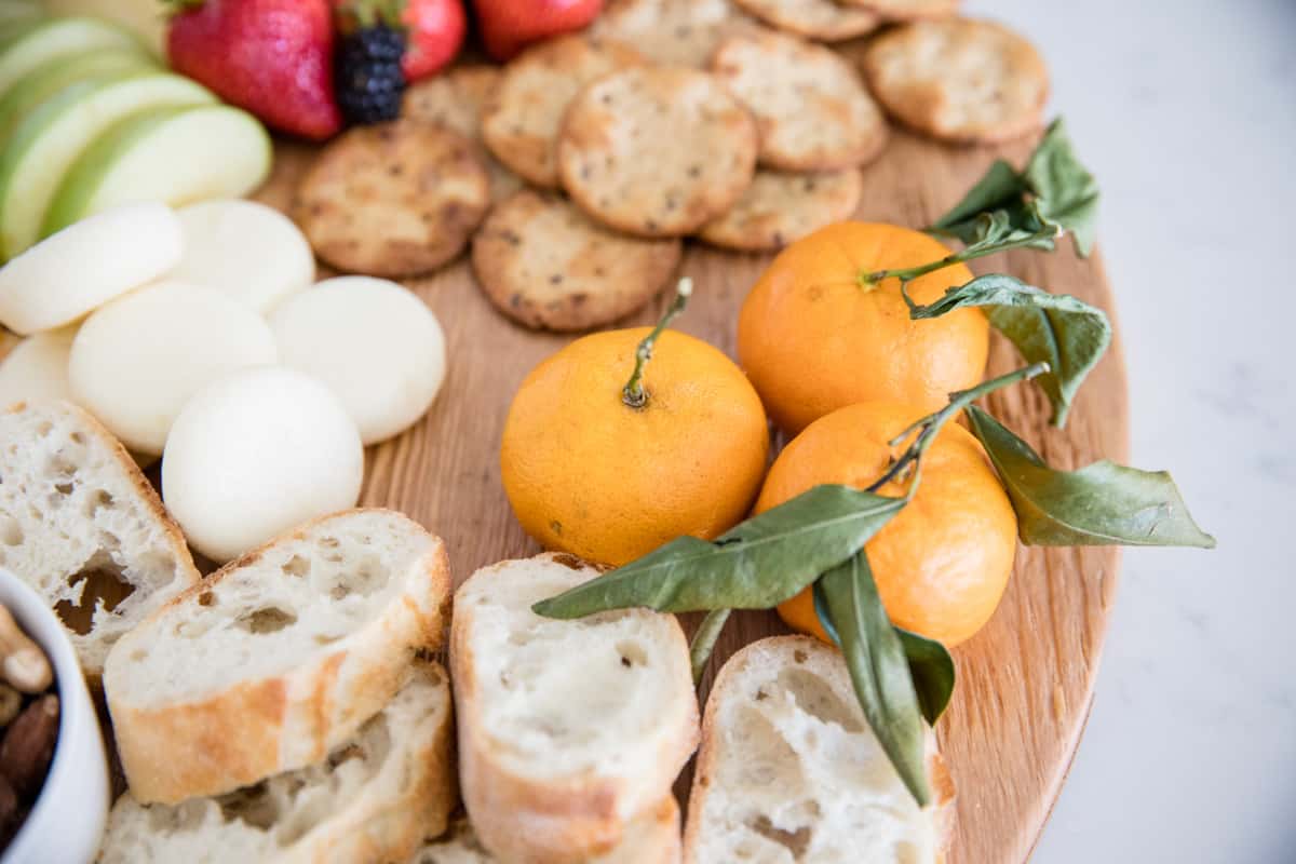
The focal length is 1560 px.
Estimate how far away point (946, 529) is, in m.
0.326
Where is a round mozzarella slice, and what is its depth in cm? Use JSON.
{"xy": [161, 355], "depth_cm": 37.4}
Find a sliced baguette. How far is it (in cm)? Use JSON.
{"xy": [274, 656], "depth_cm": 31.9}
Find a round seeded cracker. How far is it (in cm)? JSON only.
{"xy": [564, 264], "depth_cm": 42.3}
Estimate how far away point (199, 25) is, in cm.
43.1
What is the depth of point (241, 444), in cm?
35.5
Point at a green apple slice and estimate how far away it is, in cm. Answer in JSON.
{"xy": [166, 162], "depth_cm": 40.9}
